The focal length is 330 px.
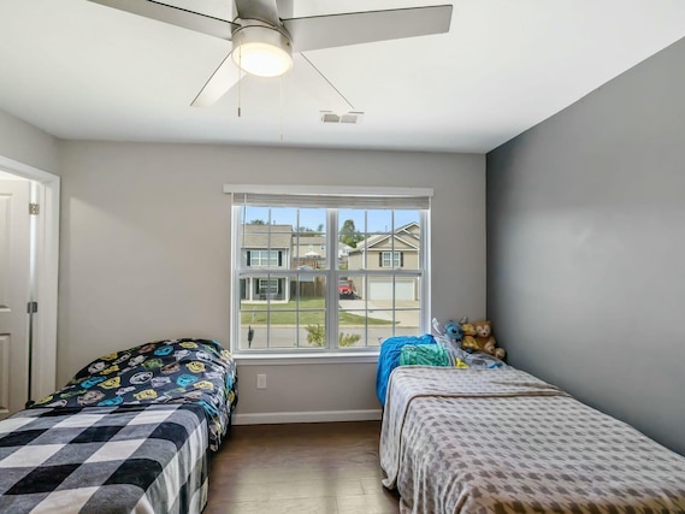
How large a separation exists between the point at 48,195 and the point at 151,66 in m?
1.68

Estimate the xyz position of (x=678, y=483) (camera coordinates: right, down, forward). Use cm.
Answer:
(120, 81, 125)

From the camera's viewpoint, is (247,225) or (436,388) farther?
(247,225)

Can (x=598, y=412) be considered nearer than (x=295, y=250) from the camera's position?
Yes

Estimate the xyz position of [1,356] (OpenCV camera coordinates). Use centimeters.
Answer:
(-263, 77, 243)

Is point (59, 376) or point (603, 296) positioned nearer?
point (603, 296)

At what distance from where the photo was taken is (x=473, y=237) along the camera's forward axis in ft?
10.2

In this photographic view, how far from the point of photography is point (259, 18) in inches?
41.7

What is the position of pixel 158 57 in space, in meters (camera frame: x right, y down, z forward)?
(-0.91, -0.99, 1.59)

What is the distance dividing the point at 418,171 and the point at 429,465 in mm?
2311

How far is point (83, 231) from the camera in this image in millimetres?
2602

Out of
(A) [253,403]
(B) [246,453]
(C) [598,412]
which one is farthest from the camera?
(A) [253,403]

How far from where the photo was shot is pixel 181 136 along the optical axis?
8.44 feet

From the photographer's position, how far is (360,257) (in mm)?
3052

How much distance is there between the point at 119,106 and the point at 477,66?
215 cm

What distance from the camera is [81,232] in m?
2.60

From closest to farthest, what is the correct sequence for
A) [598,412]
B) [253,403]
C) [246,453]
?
1. [598,412]
2. [246,453]
3. [253,403]

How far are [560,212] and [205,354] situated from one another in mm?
2663

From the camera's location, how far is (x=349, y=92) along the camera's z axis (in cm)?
195

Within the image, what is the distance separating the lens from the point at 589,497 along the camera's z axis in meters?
1.17

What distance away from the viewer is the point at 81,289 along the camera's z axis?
8.50 feet

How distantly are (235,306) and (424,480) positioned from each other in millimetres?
1964

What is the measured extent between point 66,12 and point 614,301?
9.55 feet
